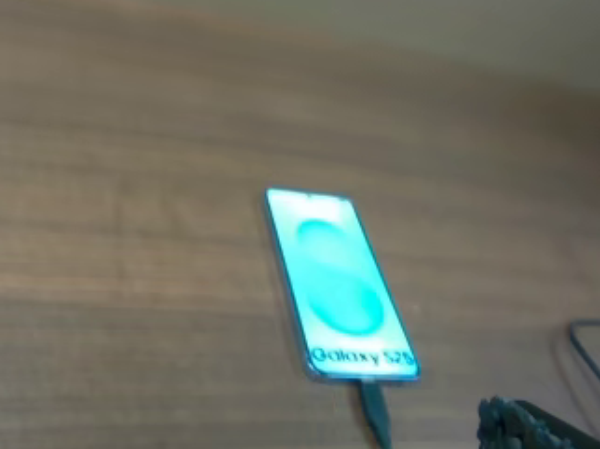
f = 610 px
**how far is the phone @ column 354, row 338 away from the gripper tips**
approximately 27 centimeters

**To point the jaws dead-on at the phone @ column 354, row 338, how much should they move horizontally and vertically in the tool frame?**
right by 8 centimeters, then down by 15 centimeters

